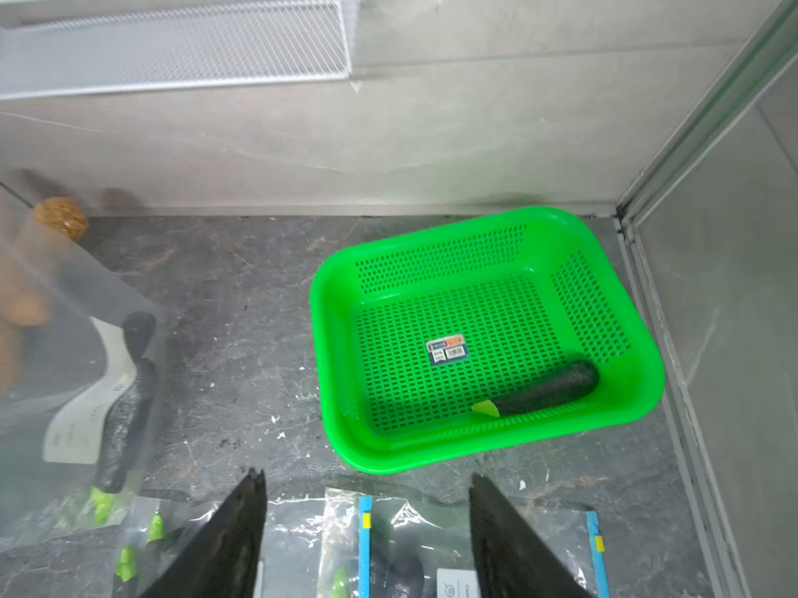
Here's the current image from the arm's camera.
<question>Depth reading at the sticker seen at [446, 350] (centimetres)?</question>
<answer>48.0</answer>
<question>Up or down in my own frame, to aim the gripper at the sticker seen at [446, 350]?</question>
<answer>down</answer>
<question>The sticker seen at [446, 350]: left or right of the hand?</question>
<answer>right</answer>
